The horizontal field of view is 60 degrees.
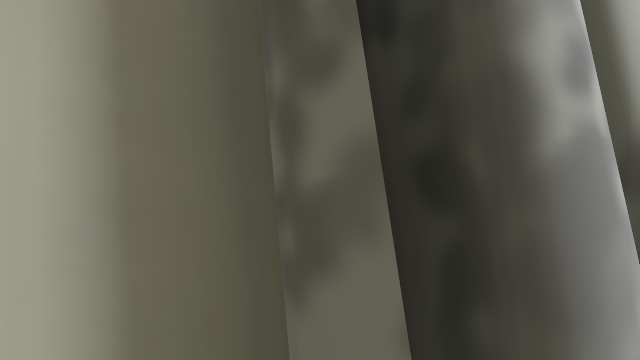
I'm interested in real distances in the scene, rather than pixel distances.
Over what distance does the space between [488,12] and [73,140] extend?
0.717ft

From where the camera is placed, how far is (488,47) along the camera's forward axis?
0.236 m

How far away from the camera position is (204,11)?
363mm

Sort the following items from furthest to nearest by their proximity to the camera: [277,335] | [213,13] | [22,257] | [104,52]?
[213,13] > [277,335] > [104,52] > [22,257]

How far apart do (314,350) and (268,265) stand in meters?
0.126

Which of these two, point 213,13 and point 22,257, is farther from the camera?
point 213,13

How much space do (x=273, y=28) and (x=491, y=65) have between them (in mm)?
100

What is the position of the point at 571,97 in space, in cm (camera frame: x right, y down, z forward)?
(10.4, -3.4, 23.1)

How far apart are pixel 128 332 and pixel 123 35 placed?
0.555 feet

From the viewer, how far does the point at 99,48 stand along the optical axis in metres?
0.318

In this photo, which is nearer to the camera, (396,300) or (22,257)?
(396,300)

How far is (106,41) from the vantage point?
12.66 inches

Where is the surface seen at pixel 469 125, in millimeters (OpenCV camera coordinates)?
(64, -23, 241)

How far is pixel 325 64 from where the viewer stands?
9.25 inches

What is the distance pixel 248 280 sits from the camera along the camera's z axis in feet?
1.115

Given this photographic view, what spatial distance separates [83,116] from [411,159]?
178 millimetres

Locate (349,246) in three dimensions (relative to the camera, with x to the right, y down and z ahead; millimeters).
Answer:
(12, 26, 219)

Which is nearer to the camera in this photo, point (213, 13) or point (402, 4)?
point (402, 4)

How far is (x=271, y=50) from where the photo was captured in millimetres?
264

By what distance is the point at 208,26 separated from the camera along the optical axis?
362 mm

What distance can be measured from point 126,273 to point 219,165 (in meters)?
0.085

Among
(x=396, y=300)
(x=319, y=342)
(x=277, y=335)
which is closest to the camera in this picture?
(x=396, y=300)

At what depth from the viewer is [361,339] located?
0.695 feet
